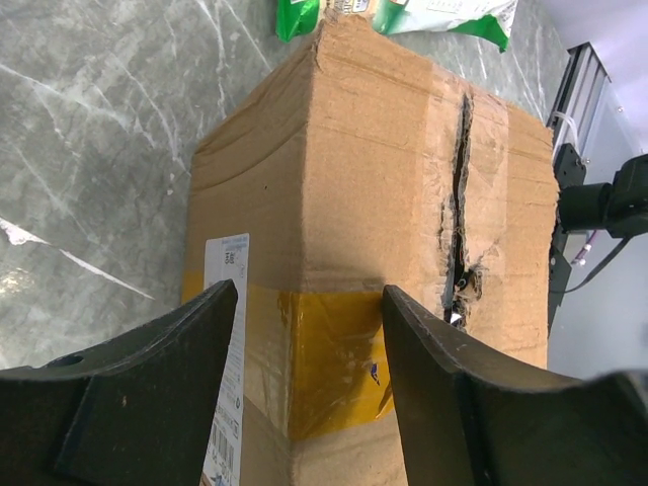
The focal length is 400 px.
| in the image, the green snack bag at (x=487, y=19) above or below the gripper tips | above |
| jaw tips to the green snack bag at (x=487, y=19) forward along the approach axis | 34.1 cm |
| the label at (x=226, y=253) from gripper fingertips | 5.9 cm |
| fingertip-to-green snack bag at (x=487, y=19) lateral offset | right: 16.5 cm |
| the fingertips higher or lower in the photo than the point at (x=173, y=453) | higher |
